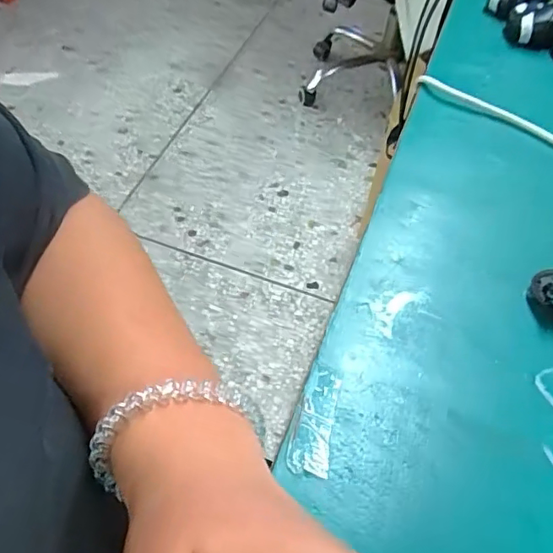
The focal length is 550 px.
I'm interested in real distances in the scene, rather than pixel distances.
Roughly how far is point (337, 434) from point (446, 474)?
67mm

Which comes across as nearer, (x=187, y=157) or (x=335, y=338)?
(x=335, y=338)

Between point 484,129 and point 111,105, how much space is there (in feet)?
4.657

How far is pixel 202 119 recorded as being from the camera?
172.6 cm

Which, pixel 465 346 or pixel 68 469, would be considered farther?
pixel 465 346

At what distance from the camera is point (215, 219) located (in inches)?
57.88

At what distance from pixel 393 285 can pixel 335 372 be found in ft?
0.287

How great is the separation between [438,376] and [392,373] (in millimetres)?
30

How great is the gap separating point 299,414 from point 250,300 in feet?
3.214

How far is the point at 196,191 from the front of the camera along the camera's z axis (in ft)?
5.056

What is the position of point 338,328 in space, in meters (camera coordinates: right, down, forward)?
(0.043, 0.036, 0.376)

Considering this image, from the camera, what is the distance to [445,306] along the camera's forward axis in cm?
39.1

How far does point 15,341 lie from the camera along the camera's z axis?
186 mm

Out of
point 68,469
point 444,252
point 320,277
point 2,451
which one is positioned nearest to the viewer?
point 2,451

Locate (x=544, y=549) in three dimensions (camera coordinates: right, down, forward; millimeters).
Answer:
(147, 150, 289)

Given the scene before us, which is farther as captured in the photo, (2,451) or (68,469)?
(68,469)

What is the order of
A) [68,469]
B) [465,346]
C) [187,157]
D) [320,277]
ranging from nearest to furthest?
[68,469]
[465,346]
[320,277]
[187,157]

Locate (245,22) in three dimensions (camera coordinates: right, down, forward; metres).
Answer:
(-0.119, -0.965, 2.190)

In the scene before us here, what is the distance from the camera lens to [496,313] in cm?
39.6

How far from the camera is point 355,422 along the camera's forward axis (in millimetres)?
331

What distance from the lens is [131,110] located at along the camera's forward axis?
1.703m

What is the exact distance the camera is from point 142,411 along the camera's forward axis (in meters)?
0.203

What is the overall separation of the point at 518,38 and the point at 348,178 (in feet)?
3.254
